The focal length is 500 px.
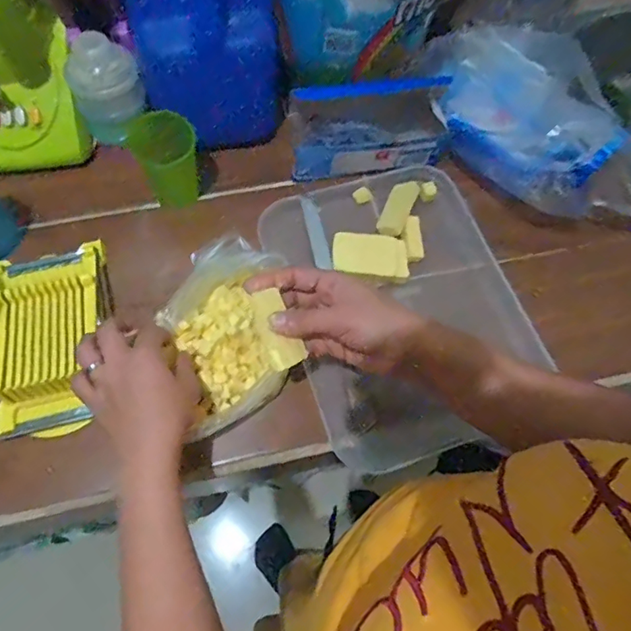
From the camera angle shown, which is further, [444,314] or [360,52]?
[444,314]

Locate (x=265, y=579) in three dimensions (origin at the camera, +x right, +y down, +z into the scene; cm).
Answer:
(-12.5, 64.7, 126.9)

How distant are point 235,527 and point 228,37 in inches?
44.62

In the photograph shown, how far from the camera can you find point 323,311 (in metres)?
0.40

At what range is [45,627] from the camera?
60.6 centimetres

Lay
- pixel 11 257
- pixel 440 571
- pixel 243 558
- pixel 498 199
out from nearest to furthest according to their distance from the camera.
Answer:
pixel 440 571
pixel 11 257
pixel 498 199
pixel 243 558

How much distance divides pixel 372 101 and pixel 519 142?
0.542ft

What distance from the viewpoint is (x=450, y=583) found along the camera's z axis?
0.866 ft

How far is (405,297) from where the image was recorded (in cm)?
59.1

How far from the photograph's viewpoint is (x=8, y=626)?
0.57m

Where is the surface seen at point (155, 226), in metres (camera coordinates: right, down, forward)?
(-0.189, -0.105, 0.580)

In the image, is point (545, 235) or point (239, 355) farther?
point (545, 235)

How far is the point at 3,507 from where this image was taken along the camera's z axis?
1.532ft

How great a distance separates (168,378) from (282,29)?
1.244ft

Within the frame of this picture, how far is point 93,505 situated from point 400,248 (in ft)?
1.32

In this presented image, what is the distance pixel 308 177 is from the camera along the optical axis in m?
0.59

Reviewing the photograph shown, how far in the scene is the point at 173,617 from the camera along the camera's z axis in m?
0.33

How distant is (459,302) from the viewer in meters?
0.58

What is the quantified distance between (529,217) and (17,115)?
58.6 cm

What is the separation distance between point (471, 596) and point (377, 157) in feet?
1.55

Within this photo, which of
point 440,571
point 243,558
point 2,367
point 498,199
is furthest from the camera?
point 243,558

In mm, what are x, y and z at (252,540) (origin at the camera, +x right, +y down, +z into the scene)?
(-160, 560, 1284)

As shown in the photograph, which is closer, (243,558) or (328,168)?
(328,168)
